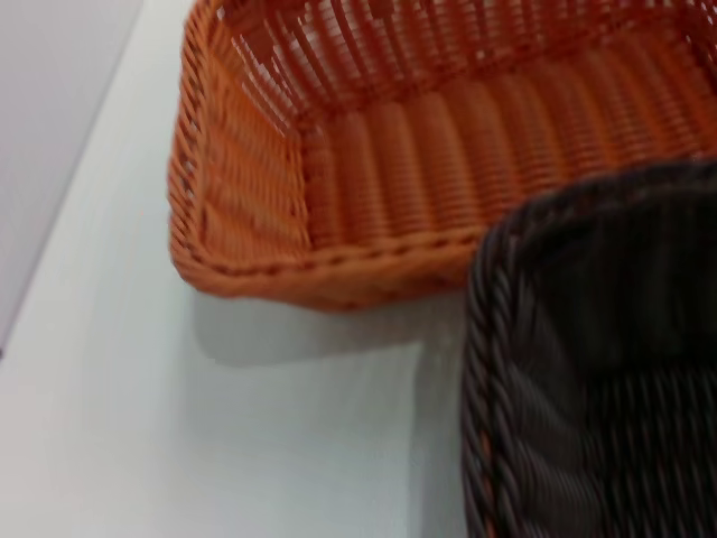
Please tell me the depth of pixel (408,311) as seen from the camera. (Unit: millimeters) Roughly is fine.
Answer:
376 mm.
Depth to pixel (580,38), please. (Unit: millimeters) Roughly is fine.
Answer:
429 mm.
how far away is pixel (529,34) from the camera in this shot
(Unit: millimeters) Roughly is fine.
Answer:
433 mm.
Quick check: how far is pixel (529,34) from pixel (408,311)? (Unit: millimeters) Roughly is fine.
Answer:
198 mm.
